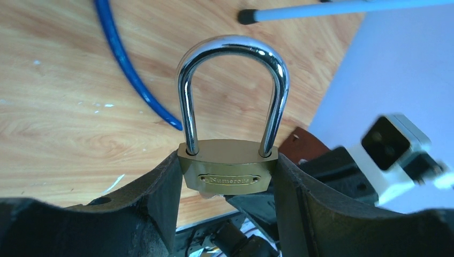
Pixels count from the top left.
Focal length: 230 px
For a 2 cm opening, is the brass padlock narrow enough?
=> No.
Nearer to camera: the brass padlock, or the shackle?
=> The shackle, I think.
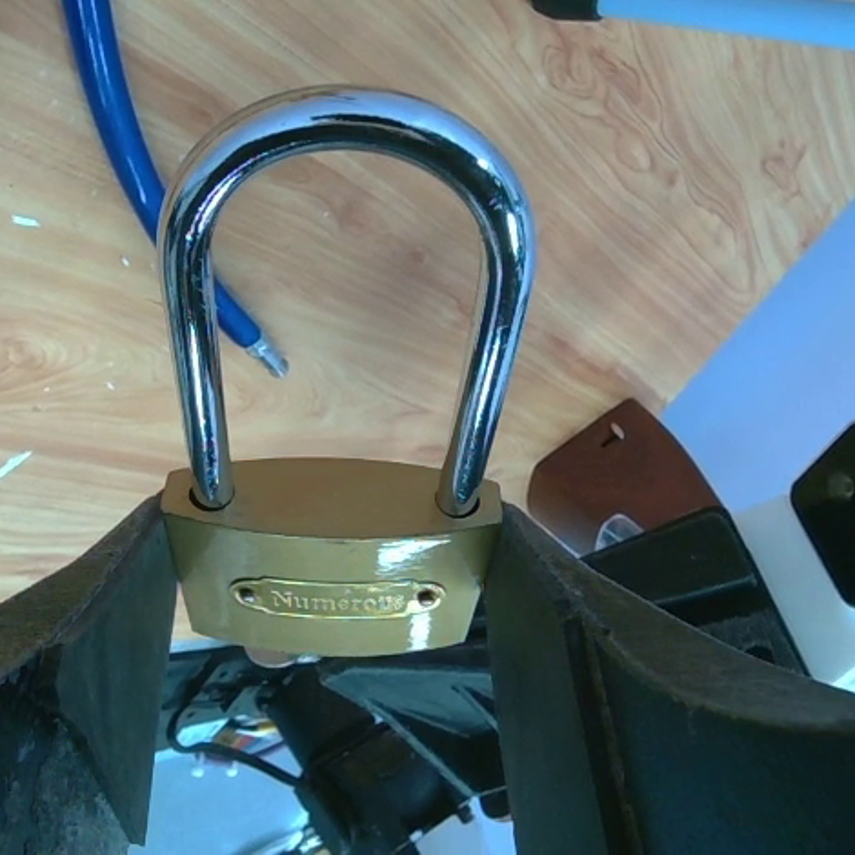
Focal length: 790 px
For a 9 cm opening, is the padlock narrow enough?
=> Yes.
Nearer to camera: the shackle, or the padlock?
=> The shackle, I think.
